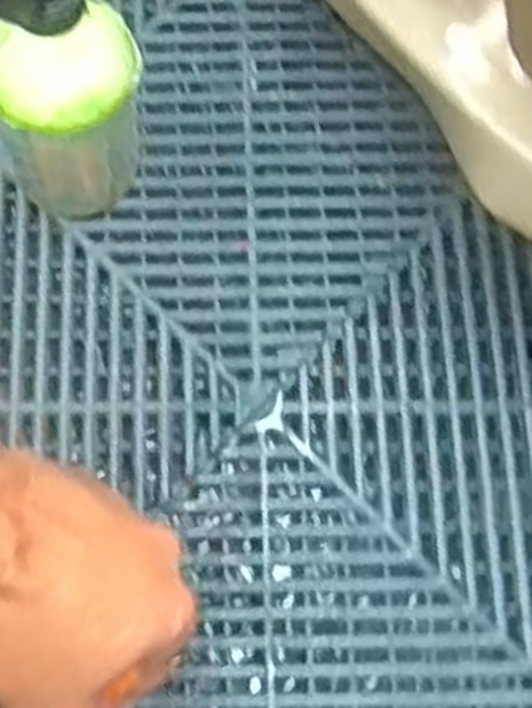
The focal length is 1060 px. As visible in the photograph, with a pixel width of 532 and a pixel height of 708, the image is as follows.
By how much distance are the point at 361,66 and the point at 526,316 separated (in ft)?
0.562

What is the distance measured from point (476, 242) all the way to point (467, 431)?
4.08 inches

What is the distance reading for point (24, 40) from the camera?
444 millimetres

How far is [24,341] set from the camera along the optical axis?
561mm

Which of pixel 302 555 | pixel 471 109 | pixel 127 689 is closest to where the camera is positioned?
pixel 127 689

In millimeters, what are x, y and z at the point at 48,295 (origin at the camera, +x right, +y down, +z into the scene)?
(-118, -32, 568)

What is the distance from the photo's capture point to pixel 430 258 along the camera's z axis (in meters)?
0.591

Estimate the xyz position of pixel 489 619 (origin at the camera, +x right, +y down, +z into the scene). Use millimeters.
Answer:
(108, 128, 554)

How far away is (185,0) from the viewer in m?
0.612

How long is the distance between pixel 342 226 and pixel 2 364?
0.656 ft

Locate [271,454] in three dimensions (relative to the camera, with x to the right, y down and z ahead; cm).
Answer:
(0.2, 5.0, 55.7)

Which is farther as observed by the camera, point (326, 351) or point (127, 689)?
point (326, 351)

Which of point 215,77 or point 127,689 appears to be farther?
point 215,77

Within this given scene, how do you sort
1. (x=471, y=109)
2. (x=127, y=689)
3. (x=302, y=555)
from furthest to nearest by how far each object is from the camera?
(x=302, y=555), (x=471, y=109), (x=127, y=689)

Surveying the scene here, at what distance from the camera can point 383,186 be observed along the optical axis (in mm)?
597

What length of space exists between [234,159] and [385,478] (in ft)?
0.626

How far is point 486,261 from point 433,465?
0.378ft

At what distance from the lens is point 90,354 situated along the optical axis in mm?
561

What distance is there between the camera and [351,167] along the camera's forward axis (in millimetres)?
599

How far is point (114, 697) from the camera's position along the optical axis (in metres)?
0.395

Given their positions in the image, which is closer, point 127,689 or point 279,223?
point 127,689

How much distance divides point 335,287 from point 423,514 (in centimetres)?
12.6

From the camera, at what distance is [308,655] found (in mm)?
542
